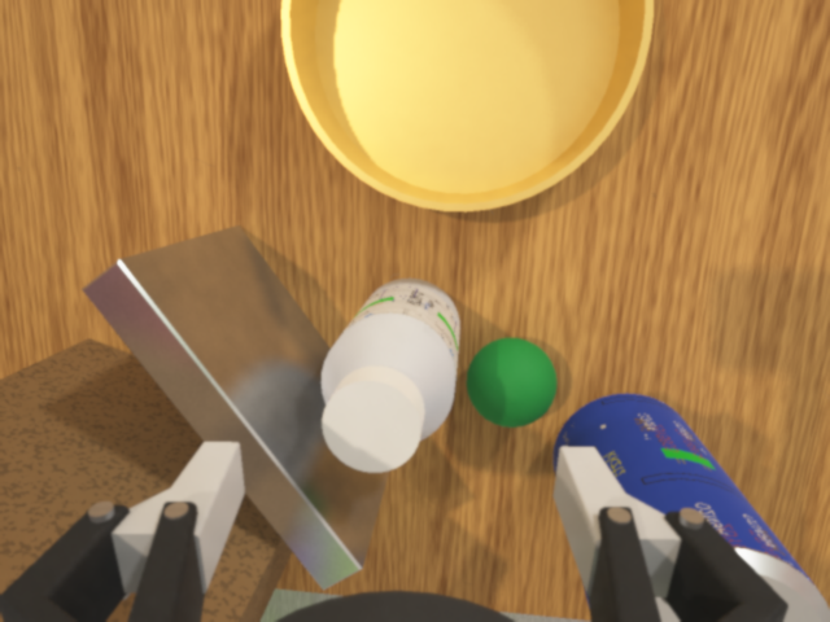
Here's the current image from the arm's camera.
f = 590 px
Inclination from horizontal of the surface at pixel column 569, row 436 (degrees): 90 degrees
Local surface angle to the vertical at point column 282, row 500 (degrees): 90 degrees
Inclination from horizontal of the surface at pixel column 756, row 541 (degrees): 90 degrees
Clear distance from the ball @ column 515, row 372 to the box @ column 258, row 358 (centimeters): 4.7 cm
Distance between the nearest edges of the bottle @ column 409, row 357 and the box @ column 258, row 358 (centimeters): 1.5 cm
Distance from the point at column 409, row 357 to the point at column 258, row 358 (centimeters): 6.5 cm
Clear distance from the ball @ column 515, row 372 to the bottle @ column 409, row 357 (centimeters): 0.7 cm
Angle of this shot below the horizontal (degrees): 74 degrees
